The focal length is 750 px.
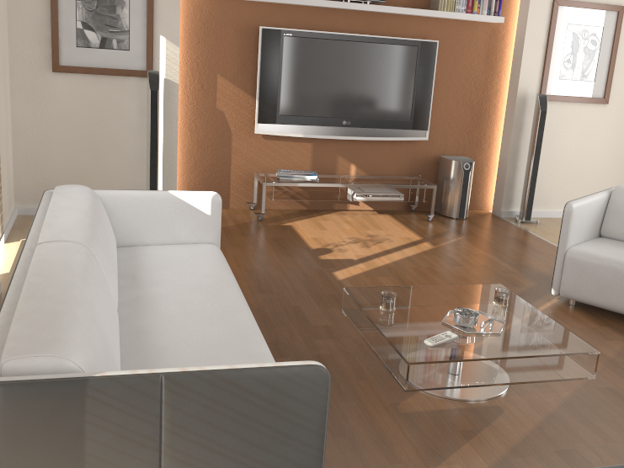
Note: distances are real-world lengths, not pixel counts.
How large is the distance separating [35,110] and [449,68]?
3520mm

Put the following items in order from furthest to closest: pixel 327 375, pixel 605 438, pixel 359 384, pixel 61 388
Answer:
1. pixel 359 384
2. pixel 605 438
3. pixel 327 375
4. pixel 61 388

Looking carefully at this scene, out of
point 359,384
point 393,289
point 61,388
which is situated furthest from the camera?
point 393,289

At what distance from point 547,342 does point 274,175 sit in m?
3.55

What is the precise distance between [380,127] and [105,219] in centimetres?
344

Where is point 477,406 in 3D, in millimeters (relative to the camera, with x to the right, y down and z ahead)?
(737, 765, 3287)

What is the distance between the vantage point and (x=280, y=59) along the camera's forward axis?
6.24m

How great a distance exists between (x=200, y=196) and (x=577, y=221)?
233 centimetres

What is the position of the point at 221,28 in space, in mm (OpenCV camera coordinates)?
(-734, -1683, 6150)

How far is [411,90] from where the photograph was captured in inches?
260

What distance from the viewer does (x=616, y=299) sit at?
439 cm

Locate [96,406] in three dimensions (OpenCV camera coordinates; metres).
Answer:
(-0.55, 0.44, 1.93)

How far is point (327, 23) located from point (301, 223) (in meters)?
1.71

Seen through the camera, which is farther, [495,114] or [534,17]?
[495,114]

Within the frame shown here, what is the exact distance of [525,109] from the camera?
676 cm

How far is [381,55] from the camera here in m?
6.45

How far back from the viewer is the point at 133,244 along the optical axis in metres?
4.05

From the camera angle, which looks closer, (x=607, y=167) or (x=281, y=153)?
(x=281, y=153)

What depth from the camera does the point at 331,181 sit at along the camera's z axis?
20.7 feet

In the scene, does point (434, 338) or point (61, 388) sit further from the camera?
point (434, 338)

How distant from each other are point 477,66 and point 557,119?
894 mm

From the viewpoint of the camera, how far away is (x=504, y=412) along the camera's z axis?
128 inches

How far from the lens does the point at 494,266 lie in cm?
540
